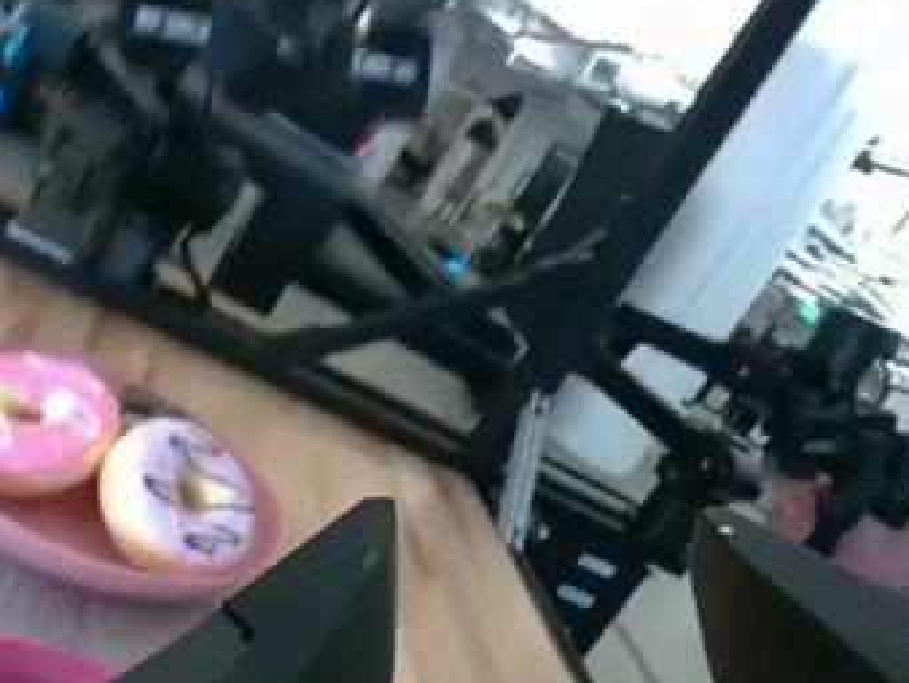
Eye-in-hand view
The photo places the cream sprinkled donut near 176,485 at a depth of 39.7 cm.
The cream sprinkled donut near 176,485 is approximately 7.1 cm in width.
